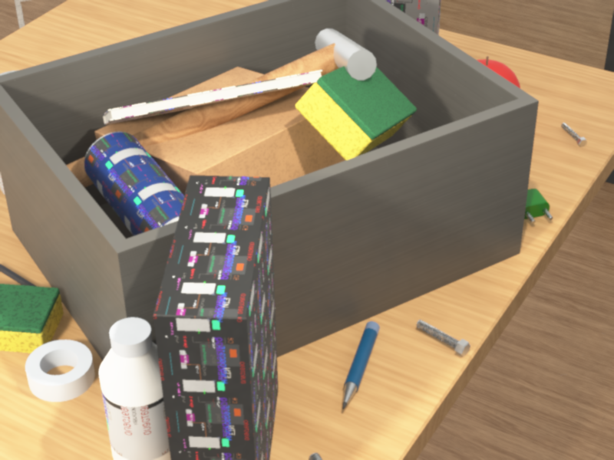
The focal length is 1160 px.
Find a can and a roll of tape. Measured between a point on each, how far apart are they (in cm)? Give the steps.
Can: at (133, 182), depth ≈ 95.4 cm
Roll of tape: at (63, 382), depth ≈ 95.6 cm
Gap in the image plane ≈ 17.5 cm
Depth gap = 95.6 - 95.4 = 0.2 cm
Distance = √(gap in the image plane² + depth gap²) = √(17.5² + 0.2²) = 17.5 cm
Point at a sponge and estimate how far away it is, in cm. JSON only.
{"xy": [354, 110], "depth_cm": 97.5}
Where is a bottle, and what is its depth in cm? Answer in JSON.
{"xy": [133, 393], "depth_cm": 84.9}
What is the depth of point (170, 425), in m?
0.780
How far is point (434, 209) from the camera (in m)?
1.013
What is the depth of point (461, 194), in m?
1.023
